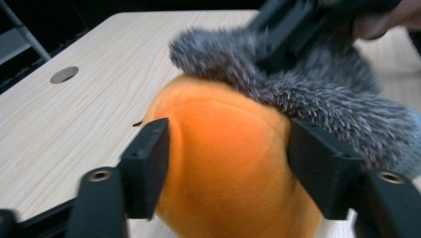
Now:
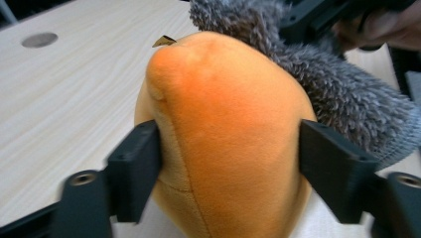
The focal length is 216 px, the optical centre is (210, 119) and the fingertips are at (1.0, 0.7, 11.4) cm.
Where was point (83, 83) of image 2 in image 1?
[104, 109]
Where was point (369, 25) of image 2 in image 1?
[359, 27]
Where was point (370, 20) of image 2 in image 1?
[358, 23]
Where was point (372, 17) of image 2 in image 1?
[360, 20]
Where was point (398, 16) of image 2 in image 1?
[389, 14]
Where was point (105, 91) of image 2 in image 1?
[123, 114]
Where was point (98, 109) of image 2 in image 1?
[119, 132]
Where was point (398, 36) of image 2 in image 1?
[404, 21]
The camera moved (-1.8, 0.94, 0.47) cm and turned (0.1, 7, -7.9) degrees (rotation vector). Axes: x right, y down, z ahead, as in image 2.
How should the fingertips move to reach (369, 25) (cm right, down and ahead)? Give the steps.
In image 1: (359, 27)
Lens distortion: small
Without the rotation = (359, 27) rotated by (-0.1, -7, 7.9) degrees = (333, 52)
Shift in x = 333 − 369 = -36 px
Pixels from centre = 333 − 210 = 123 px
Depth = (focal length × move right − pixels from centre × move ahead) ÷ shift = (216 × (-1.8) − 123 × 0.47) ÷ (-36) = (-388.8 − 57.81) ÷ (-36) = -446.61 ÷ (-36) = 12.4 cm
Right of the camera = (x − centre x) × depth ÷ focal length = (369 − 210) × 12.4 ÷ 216 = 9.1 cm
Down from the camera = (y − centre y) × depth ÷ focal length = (25 − 119) × 12.4 ÷ 216 = -5.4 cm
Offset = (right, down, depth) − fingertips = (9.1, -5.4, 12.4) − (1.0, 0.7, 11.4) = (8.1, -6.1, 1.0) cm
Between the fingers? no
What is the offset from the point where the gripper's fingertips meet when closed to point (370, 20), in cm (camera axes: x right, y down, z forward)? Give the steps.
In image 1: (358, 23)
Lens distortion: small
Without the rotation = (358, 23) rotated by (-0.1, -7, 7.9) degrees = (333, 48)
Shift in x = 333 − 370 = -37 px
Pixels from centre = 333 − 210 = 123 px
Depth = (focal length × move right − pixels from centre × move ahead) ÷ shift = (216 × (-1.8) − 123 × 0.47) ÷ (-37) = (-388.8 − 57.81) ÷ (-37) = -446.61 ÷ (-37) = 12.1 cm
Right of the camera = (x − centre x) × depth ÷ focal length = (370 − 210) × 12.1 ÷ 216 = 9.0 cm
Down from the camera = (y − centre y) × depth ÷ focal length = (20 − 119) × 12.1 ÷ 216 = -5.5 cm
Offset = (right, down, depth) − fingertips = (9.0, -5.5, 12.1) − (1.0, 0.7, 11.4) = (8.0, -6.2, 0.7) cm
Between the fingers? no
